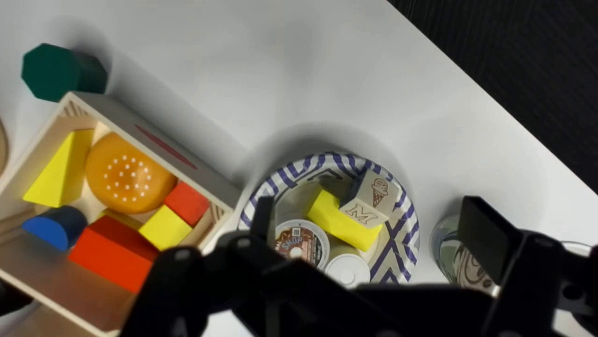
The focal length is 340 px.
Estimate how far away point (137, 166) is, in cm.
25.7
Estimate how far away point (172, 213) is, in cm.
25.8
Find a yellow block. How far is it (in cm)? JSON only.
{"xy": [57, 187], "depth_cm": 24.7}
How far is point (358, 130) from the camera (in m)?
0.298
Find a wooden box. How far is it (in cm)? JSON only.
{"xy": [69, 289], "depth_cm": 24.6}
